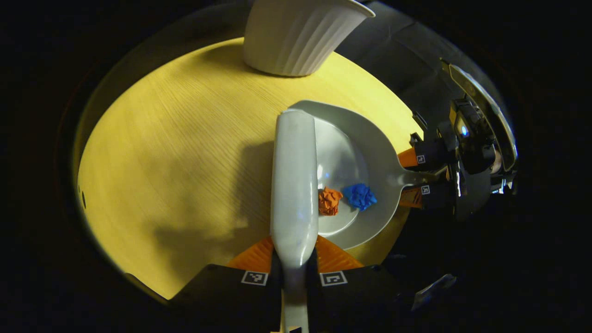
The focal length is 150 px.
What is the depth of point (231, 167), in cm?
17.8
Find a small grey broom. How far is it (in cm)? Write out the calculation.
Pixel: (294, 180)
Edge pixels: (271, 220), (318, 221)
Apparent size = √((318 - 271)² + (221 - 220)²) = 47 px
True size ≈ 3.6 cm
Distance = focal length · true size / apparent size = 150 · 3.6 / 47 = 11.5 cm
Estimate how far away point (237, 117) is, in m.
0.19
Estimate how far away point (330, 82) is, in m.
0.29
